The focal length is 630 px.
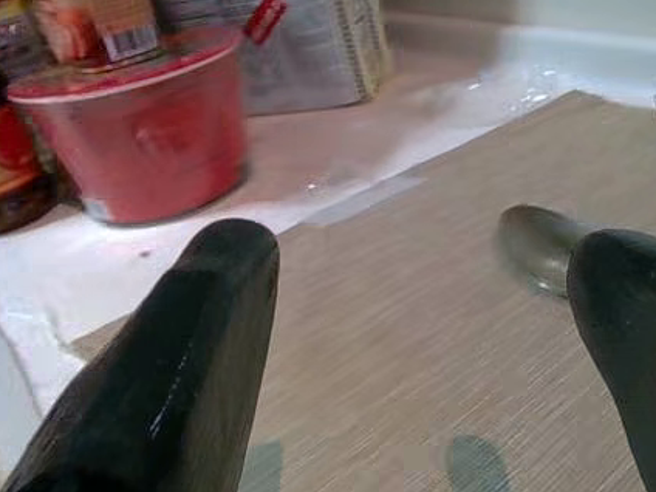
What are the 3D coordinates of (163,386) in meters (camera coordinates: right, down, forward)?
(-0.016, 0.014, 0.064)

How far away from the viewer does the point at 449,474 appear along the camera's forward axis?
18.8 centimetres

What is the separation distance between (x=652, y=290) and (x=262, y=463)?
0.16 meters

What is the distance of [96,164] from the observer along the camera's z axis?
0.35 m

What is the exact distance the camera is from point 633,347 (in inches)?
3.20

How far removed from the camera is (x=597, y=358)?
9.5 centimetres

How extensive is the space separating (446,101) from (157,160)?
212 millimetres

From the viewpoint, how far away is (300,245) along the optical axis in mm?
318

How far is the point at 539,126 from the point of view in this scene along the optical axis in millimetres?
375

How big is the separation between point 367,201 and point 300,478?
0.17 meters

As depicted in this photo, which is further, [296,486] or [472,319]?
[472,319]

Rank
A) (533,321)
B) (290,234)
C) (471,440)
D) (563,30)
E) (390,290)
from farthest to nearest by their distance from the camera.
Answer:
(563,30) → (290,234) → (390,290) → (533,321) → (471,440)

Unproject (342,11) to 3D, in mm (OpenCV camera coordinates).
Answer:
(11, -169, 436)

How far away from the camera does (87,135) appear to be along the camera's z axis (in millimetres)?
340

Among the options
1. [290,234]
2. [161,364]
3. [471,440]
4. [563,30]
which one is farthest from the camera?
[563,30]

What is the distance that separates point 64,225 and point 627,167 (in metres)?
0.33

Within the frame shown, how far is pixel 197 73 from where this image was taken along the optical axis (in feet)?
1.11

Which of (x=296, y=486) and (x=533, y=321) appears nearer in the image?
(x=296, y=486)

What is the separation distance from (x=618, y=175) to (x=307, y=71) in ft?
0.81

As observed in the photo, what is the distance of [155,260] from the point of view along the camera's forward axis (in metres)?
0.34

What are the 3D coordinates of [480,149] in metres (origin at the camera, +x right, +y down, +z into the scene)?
(0.092, -0.059, 0.366)
